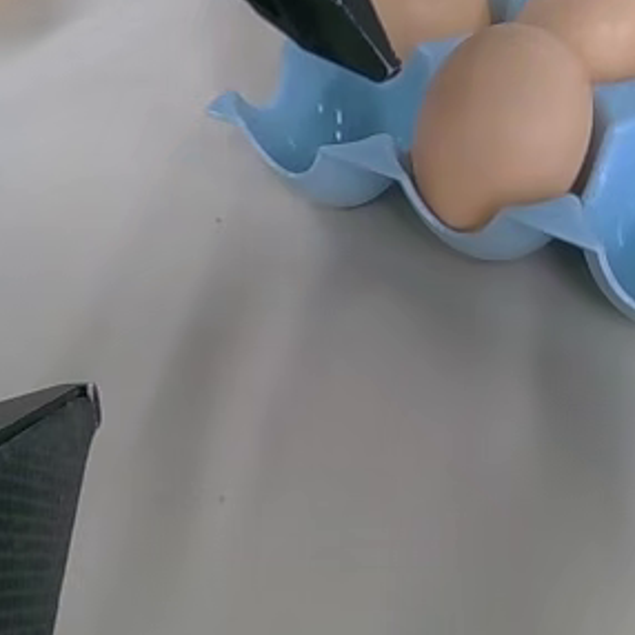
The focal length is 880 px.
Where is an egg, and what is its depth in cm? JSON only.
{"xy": [509, 105], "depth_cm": 18.9}
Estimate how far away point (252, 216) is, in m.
0.230
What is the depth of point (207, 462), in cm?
18.1
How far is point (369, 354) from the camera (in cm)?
20.1
